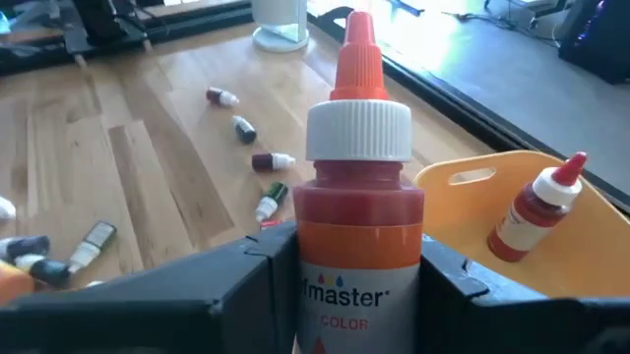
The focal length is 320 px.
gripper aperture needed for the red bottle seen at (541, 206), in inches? The red bottle seen at (541, 206): about 1.4 in.
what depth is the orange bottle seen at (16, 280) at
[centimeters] About 25.0 cm.
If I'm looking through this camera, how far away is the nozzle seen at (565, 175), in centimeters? About 23.0 cm.
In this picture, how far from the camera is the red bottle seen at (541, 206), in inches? 9.6 in from the camera.
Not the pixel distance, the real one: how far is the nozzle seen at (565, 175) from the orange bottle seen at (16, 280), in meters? approx 0.428 m
